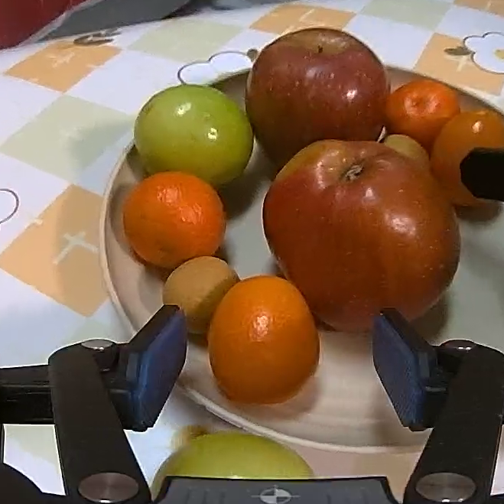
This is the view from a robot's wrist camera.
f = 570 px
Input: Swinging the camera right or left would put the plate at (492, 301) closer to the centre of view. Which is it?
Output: right
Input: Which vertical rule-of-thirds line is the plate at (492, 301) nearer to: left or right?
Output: right
